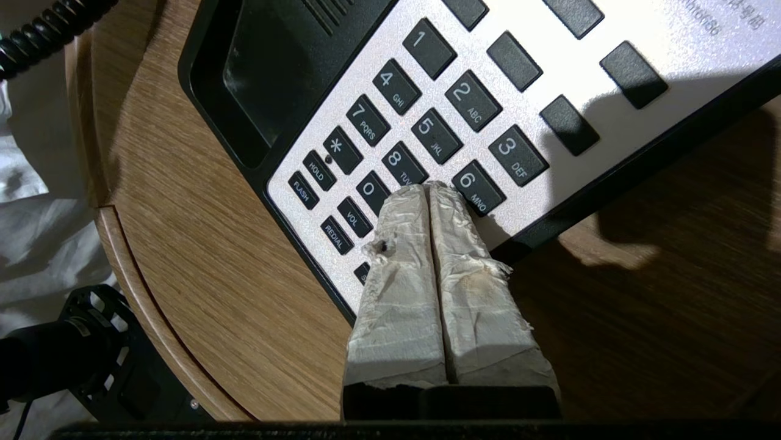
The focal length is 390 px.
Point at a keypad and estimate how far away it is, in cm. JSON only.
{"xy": [464, 104], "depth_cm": 10.7}
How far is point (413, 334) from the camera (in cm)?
7.8
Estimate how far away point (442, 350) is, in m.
0.08
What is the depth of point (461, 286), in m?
0.09
